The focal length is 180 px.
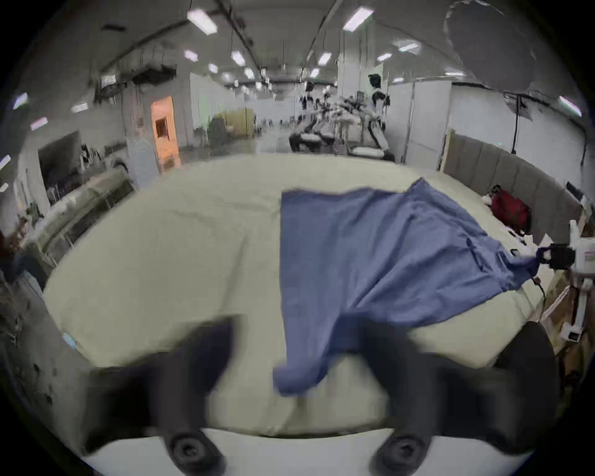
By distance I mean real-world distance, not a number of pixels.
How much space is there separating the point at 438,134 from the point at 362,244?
9.996ft

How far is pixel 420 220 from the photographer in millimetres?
376

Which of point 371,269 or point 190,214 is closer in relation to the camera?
point 371,269

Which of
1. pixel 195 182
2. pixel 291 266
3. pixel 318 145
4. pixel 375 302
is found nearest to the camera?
pixel 375 302

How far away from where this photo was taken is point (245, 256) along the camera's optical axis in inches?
10.88

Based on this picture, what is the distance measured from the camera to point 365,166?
823 millimetres

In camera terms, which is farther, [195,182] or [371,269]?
[195,182]

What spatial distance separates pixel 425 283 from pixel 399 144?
389.8 centimetres

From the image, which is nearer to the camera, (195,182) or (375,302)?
(375,302)

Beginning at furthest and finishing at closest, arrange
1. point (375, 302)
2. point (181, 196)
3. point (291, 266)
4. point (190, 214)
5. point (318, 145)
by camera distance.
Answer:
point (318, 145) > point (181, 196) > point (190, 214) > point (291, 266) > point (375, 302)

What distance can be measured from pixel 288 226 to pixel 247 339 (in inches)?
8.78

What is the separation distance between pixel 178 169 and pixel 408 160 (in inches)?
142.80

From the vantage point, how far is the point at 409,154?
8.931 feet

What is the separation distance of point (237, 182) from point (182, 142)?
23.163ft

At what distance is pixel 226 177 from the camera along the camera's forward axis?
635 mm

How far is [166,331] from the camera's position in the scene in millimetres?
163

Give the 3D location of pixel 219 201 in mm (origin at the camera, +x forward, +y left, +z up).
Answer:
(446, 215, 100)

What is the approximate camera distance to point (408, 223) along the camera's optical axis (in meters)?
0.359

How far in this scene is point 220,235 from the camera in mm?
322

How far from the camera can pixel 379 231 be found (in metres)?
0.332

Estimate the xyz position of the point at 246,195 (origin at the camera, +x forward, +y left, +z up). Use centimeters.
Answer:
(47.3, 14.5, 12.0)

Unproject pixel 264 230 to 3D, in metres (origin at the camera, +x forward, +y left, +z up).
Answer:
(0.337, 0.065, 0.016)

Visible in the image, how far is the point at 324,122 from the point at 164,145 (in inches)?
238.96
